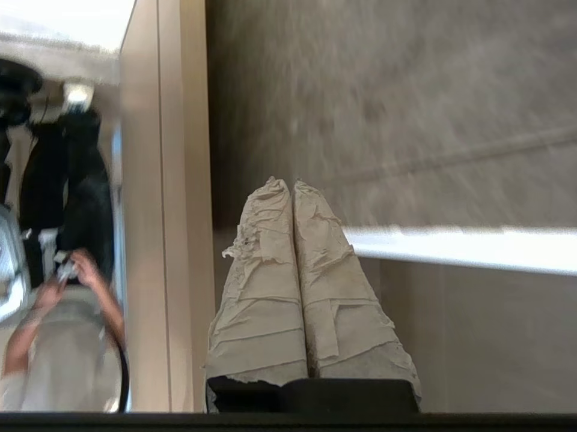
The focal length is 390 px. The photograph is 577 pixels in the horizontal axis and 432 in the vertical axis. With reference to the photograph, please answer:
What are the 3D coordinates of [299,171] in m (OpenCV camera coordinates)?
(0.012, -0.053, 0.465)

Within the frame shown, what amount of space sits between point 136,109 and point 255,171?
376 millimetres

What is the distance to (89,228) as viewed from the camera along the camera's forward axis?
1.12 meters

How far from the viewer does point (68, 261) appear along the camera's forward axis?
1.09m

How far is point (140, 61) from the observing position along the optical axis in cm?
72.6

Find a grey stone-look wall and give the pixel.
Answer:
[410, 108]

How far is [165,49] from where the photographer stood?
576 millimetres

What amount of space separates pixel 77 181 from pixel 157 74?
683 millimetres

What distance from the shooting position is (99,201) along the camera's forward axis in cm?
114.2

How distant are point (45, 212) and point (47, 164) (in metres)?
0.15

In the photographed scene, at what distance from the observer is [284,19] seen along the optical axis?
1.603 feet

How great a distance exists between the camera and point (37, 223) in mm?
1063

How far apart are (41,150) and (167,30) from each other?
78.1 cm

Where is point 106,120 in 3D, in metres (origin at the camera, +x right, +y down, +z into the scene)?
(-0.572, -0.299, 1.164)

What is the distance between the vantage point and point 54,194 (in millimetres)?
1096
